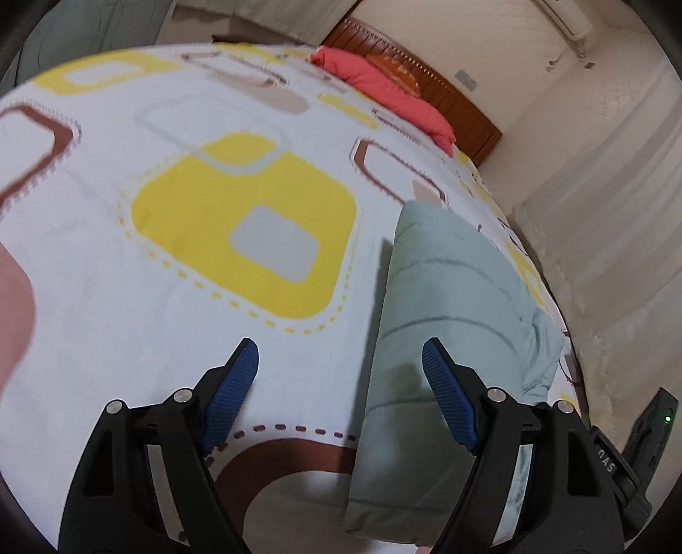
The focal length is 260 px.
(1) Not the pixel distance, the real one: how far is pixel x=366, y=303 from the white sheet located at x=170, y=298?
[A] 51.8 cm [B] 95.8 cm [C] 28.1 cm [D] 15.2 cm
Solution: D
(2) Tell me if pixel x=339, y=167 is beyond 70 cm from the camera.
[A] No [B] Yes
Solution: A
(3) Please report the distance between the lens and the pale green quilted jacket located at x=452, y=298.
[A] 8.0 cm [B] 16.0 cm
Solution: B
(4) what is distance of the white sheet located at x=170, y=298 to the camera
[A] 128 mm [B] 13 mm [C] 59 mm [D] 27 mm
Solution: A
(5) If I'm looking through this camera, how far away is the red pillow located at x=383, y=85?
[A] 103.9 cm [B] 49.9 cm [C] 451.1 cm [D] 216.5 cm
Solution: A
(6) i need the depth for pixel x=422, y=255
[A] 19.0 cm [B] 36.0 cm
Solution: A
